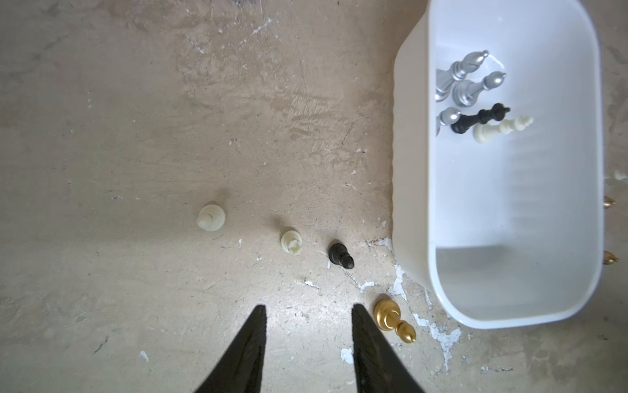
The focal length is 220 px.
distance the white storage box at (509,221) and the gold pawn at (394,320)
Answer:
roughly 16.2 centimeters
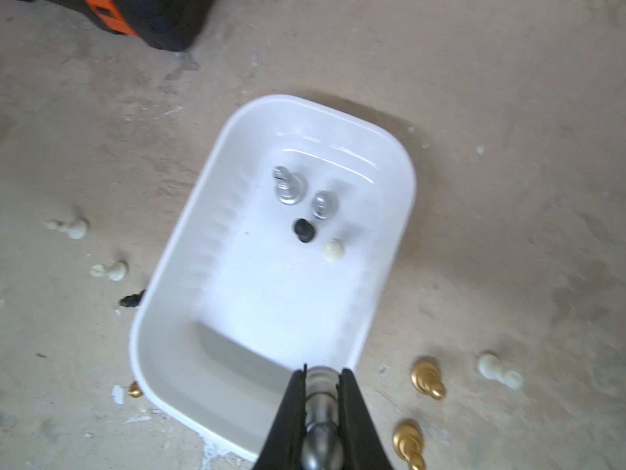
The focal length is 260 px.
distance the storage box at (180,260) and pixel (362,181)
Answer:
roughly 18.0 centimeters
